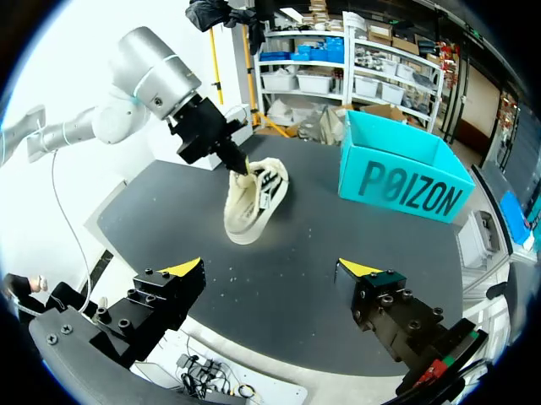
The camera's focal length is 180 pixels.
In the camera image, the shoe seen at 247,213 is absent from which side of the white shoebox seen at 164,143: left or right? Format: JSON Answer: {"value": "left"}
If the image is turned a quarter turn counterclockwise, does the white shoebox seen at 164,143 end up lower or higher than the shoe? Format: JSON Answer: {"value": "lower"}
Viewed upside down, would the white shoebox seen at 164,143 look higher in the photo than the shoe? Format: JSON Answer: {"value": "no"}
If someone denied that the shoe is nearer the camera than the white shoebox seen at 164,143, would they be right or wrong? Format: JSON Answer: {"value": "wrong"}
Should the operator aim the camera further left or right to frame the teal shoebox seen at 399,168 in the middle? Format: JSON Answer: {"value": "right"}
